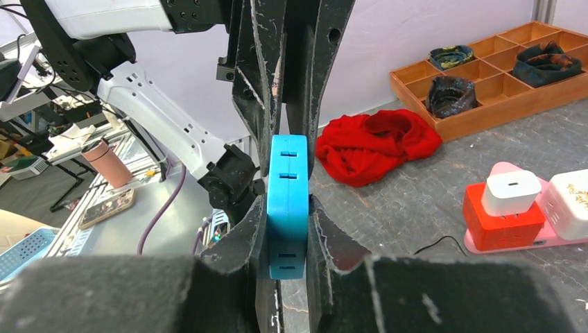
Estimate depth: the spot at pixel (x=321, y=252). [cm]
I'd say 7.9 cm.
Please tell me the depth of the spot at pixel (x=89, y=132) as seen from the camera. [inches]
It's roughly 47.8 in from the lens.
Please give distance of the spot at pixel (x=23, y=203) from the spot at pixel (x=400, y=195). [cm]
Approximately 387.1 cm.
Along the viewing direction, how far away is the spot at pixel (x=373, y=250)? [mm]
About 440 mm.
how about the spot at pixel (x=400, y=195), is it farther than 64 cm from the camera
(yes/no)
No
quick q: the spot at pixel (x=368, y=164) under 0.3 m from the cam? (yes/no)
No
